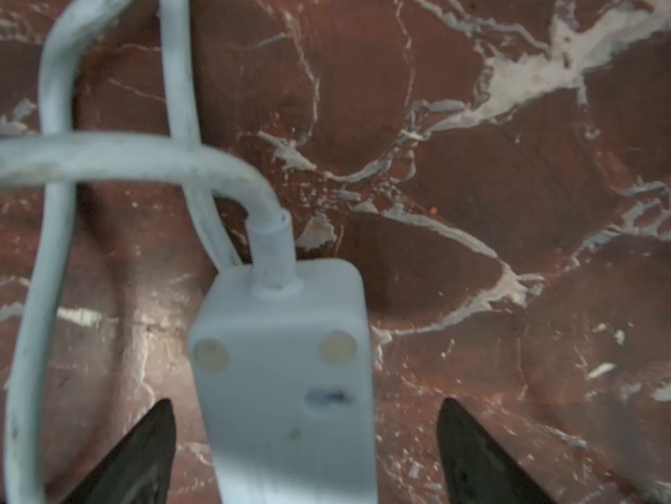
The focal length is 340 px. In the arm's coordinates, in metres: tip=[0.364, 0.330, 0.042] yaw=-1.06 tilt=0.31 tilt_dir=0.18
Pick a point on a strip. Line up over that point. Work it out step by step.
Strip: pixel (289, 386)
Spot straight below the gripper: (306, 415)
Error right in the image ≈ -0.005 m
Error up in the image ≈ 0.017 m
Image right, in the arm's axes = (cos(yaw), sin(yaw)) = (cos(-1.06), sin(-1.06)) = (0.489, -0.872)
Image up, in the arm's axes = (-sin(yaw), cos(yaw)) = (0.872, 0.489)
Move = error right * image right + error up * image up = -0.005 * (0.489, -0.872) + 0.017 * (0.872, 0.489) = (0.012, 0.013) m
Target = tip + move = (0.364, 0.330) + (0.012, 0.013) = (0.376, 0.343) m
Distance to move = sqrt(0.012^2 + 0.013^2) = 0.018 m
Lined up already (within 0.02 m)? 0.018 < 0.02, so yes
